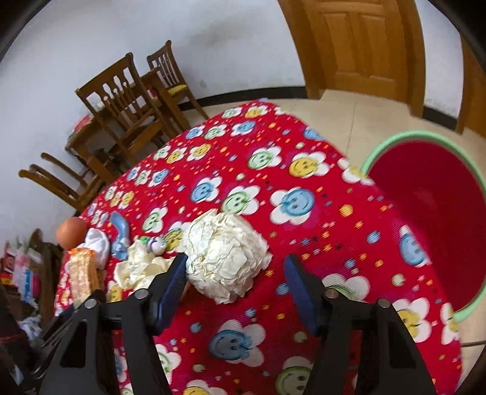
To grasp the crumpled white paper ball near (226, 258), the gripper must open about 5.5 centimeters.
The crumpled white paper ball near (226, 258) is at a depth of 10.8 centimeters.
